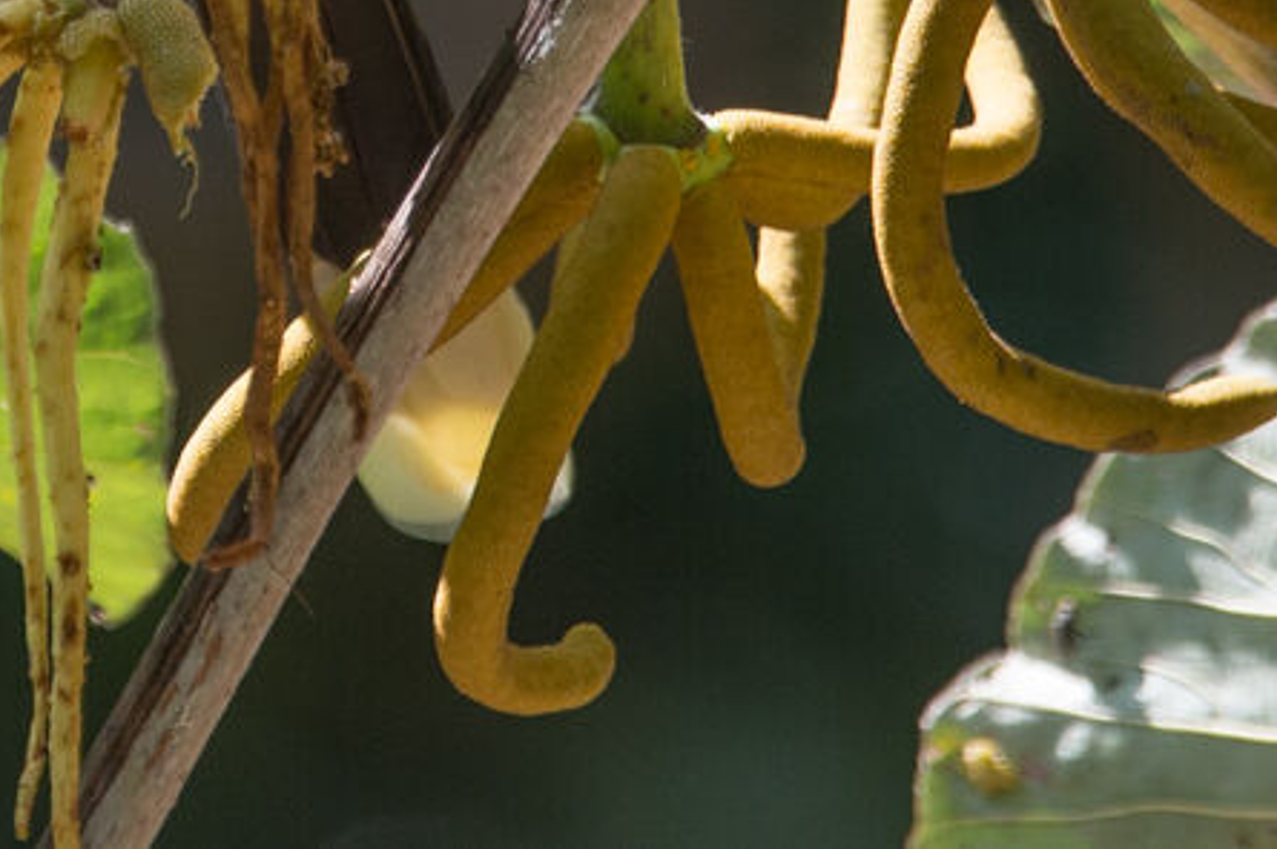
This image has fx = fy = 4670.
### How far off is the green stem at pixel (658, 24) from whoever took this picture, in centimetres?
Roughly 87.2 cm from the viewpoint.

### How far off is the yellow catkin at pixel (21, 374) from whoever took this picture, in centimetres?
Roughly 74.9 cm from the viewpoint.

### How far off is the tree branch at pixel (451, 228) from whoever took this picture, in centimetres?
Roughly 80.3 cm from the viewpoint.

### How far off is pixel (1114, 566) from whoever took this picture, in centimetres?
Roughly 105.8 cm from the viewpoint.

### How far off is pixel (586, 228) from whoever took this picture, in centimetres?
Roughly 86.3 cm from the viewpoint.

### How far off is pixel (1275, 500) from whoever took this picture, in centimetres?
Roughly 107.1 cm from the viewpoint.

